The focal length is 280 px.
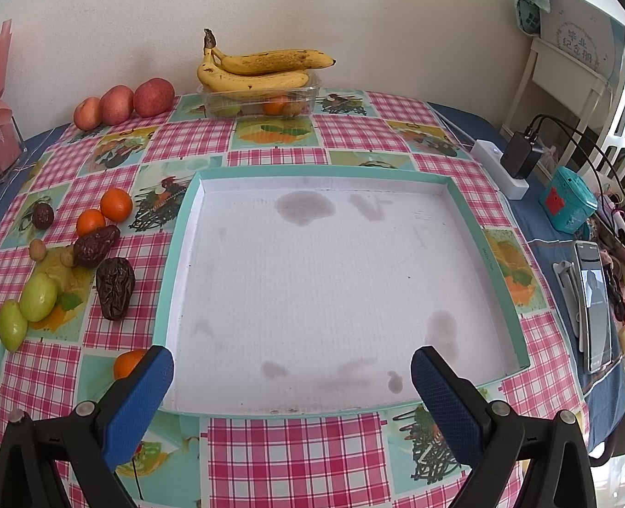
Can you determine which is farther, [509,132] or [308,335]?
[509,132]

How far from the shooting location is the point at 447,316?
0.227m

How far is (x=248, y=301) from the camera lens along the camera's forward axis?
0.721 ft

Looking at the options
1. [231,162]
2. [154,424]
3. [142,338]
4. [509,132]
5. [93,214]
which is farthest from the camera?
[509,132]

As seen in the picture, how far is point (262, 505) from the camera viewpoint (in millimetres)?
128

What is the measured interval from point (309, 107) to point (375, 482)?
467 millimetres

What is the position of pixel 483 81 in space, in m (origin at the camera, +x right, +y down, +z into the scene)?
(0.406, -0.403, 0.479)

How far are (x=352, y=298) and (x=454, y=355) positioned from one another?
103mm

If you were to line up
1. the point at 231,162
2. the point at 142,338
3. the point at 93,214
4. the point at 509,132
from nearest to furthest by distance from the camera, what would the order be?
the point at 142,338 < the point at 93,214 < the point at 231,162 < the point at 509,132

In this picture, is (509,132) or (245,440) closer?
(245,440)

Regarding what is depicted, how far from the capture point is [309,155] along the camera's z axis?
336 millimetres

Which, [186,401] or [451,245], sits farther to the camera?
[451,245]

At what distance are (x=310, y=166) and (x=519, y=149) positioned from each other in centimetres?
31.7

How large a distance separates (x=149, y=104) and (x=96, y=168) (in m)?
0.157

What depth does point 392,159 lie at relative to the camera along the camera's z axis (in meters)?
0.349

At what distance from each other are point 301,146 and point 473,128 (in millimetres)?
406

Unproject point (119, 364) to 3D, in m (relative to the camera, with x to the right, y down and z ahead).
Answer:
(-0.131, 0.075, 0.150)

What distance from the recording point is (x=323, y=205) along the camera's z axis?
291 millimetres

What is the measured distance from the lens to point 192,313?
20.8 cm

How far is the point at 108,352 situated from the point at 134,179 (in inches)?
8.79

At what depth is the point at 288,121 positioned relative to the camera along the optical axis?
39.1 cm

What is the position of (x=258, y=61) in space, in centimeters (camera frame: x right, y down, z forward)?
(-7.6, -29.9, 35.8)

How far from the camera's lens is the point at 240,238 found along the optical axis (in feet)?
0.841
